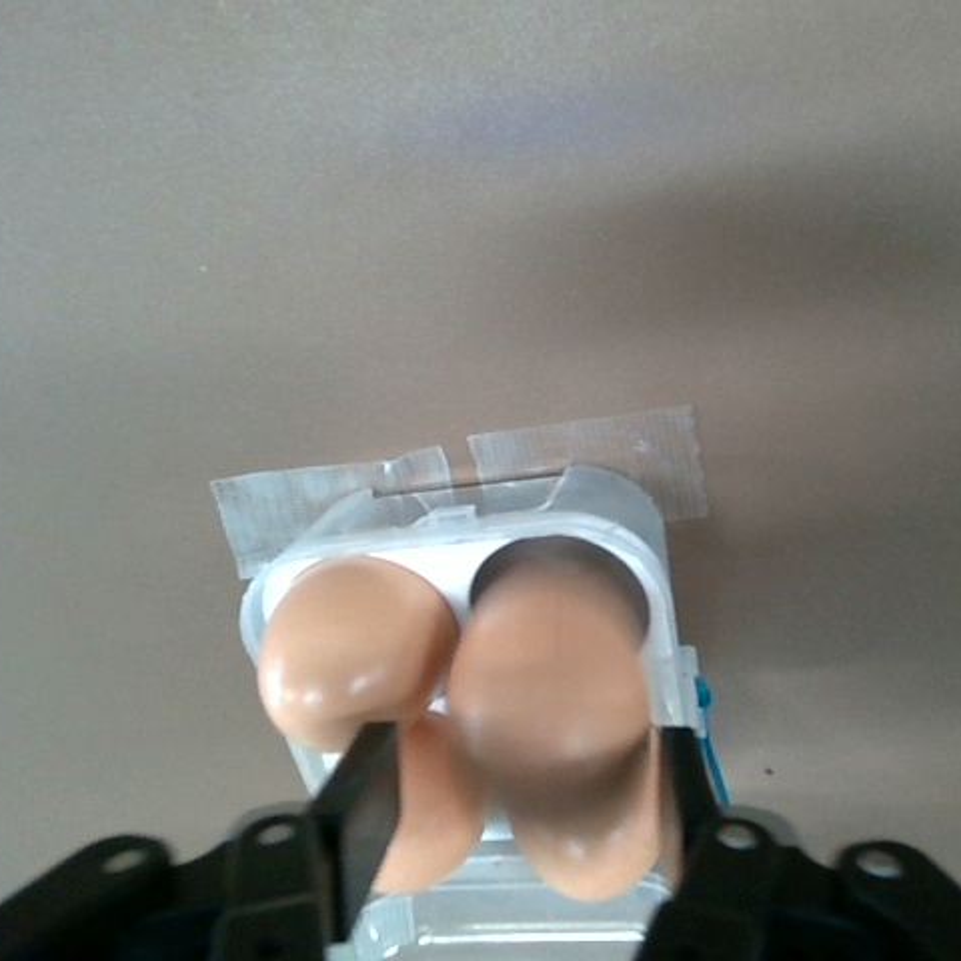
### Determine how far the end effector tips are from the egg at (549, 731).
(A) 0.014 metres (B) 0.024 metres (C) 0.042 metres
(B)

